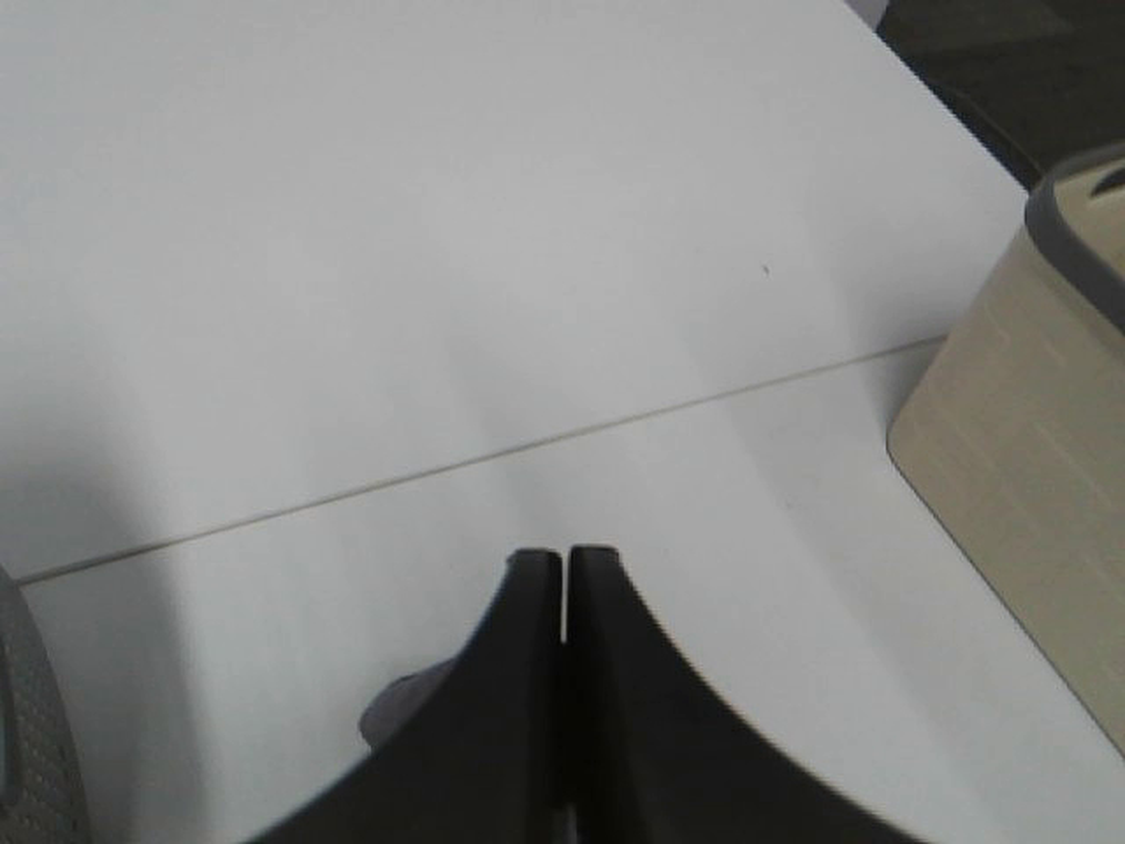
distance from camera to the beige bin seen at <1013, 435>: 46.0cm.
